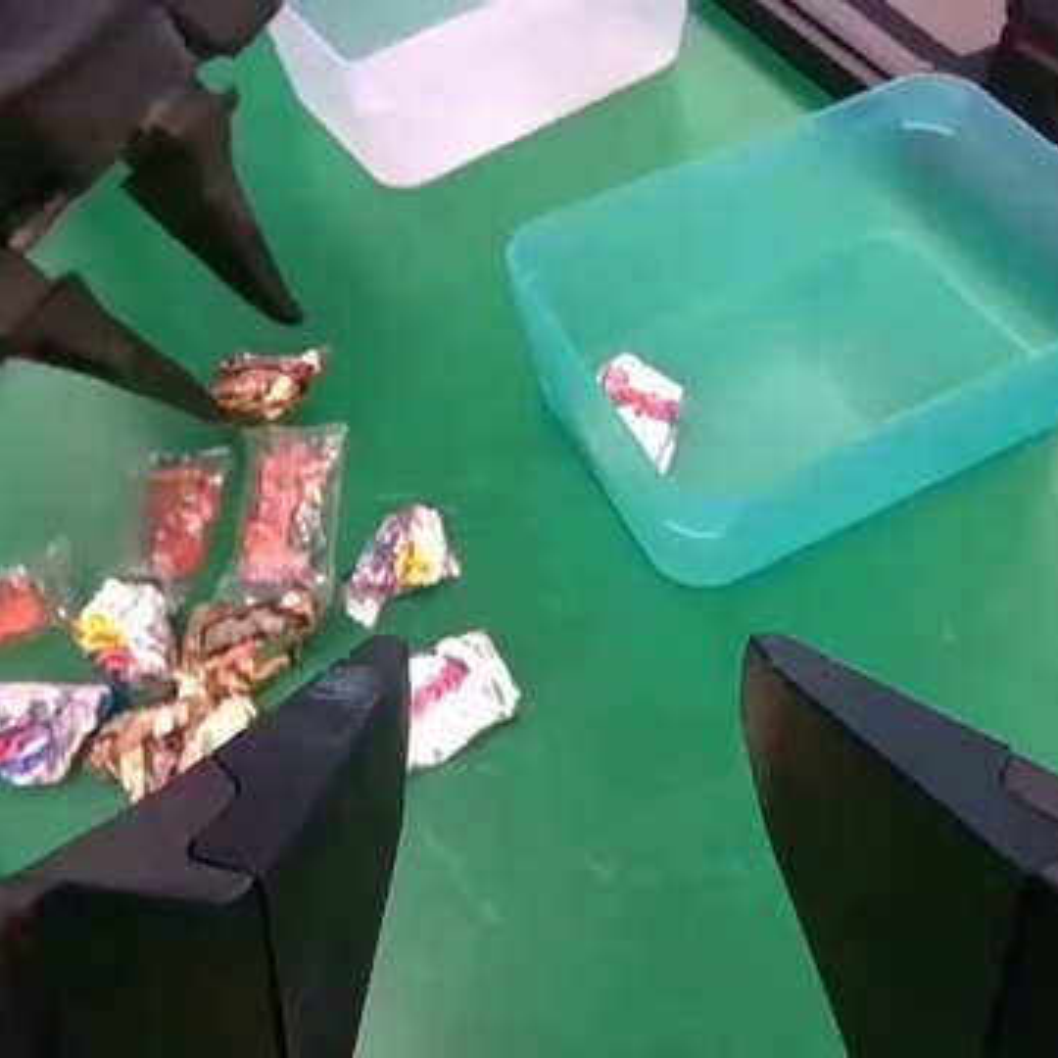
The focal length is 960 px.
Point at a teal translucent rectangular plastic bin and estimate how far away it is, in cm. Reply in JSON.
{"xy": [868, 310], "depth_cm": 36.8}
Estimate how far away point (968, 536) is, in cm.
31.5
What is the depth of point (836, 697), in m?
0.088
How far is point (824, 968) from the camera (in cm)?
8.8
